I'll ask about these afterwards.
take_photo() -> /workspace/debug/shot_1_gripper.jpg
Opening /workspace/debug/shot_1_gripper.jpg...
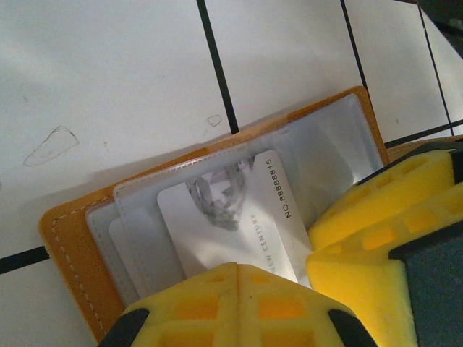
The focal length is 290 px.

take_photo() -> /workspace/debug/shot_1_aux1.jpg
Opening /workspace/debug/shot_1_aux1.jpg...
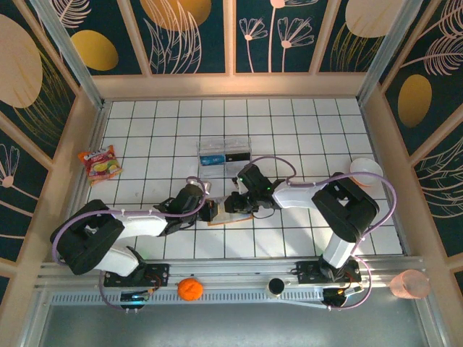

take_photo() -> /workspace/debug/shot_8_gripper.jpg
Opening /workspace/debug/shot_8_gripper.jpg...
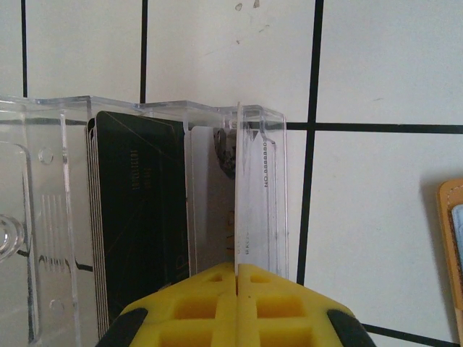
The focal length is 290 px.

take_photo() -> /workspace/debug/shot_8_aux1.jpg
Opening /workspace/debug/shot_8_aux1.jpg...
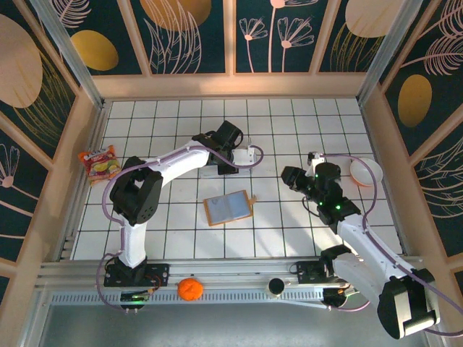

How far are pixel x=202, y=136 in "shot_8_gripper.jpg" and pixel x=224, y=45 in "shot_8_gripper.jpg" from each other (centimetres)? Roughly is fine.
7 cm.
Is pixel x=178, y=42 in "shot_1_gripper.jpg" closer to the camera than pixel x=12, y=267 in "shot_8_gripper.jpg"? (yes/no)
Yes.
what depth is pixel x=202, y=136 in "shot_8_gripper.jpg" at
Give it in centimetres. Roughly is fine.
12 cm.
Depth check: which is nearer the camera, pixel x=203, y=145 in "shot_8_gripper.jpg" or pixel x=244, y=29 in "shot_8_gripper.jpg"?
Pixel x=203, y=145 in "shot_8_gripper.jpg".
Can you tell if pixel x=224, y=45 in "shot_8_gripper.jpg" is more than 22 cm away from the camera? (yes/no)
No.
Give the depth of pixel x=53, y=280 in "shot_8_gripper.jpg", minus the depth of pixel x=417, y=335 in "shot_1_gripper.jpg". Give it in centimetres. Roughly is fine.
13 cm.
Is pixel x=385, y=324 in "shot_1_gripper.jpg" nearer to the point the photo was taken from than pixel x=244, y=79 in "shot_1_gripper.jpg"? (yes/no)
Yes.
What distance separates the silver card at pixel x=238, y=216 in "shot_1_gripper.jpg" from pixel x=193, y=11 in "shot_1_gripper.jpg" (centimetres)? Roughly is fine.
8 cm.
